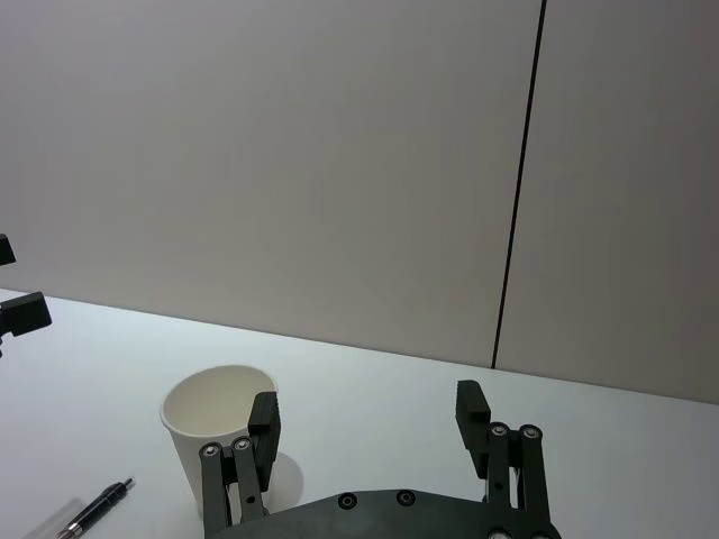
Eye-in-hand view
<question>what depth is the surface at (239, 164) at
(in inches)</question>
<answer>22</answer>
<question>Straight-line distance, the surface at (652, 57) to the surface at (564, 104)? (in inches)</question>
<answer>3</answer>
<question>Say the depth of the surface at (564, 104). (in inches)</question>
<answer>17</answer>
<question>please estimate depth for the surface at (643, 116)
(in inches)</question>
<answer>16</answer>
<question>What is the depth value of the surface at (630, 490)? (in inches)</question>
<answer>16</answer>
